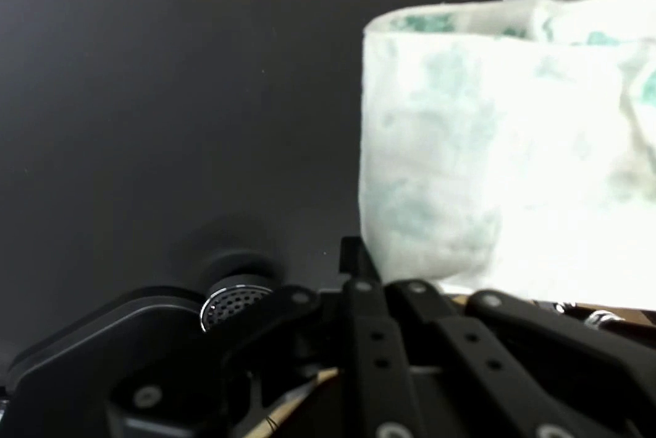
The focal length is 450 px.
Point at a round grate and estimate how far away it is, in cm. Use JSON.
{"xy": [233, 297], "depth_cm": 42.1}
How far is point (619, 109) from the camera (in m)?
0.15
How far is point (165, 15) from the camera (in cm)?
31.3
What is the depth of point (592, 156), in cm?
15.0
